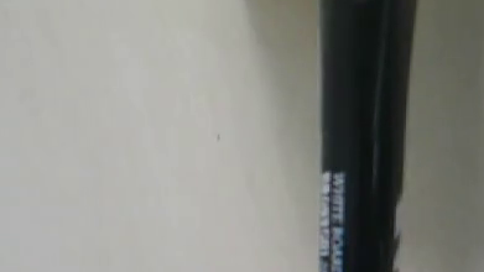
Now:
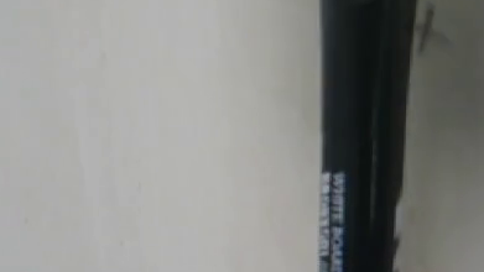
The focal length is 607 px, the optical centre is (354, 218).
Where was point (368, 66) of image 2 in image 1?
moved
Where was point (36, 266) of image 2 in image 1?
out of view
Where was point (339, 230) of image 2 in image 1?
moved
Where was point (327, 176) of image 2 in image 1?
moved
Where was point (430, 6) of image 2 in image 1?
out of view
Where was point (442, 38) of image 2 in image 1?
out of view
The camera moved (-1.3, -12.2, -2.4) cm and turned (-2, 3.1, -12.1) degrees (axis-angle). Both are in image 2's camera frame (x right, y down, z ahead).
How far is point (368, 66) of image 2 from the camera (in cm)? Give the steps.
Same point in image 1: it moved, so can't triangulate
Depth by eye ≈ 9.0 cm
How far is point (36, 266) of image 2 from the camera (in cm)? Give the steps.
Same point in image 1: out of view, so can't triangulate
Depth by eye ≈ 19.3 cm
